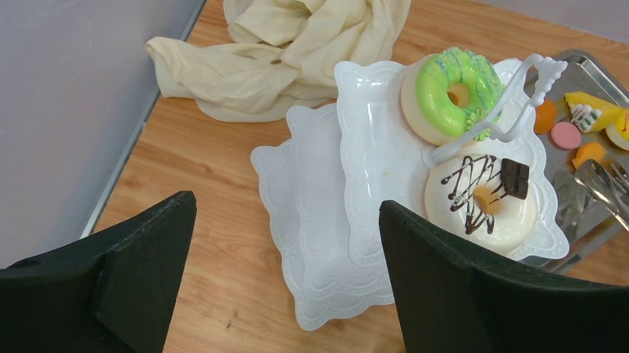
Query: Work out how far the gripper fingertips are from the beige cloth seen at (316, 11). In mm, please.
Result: 403 mm
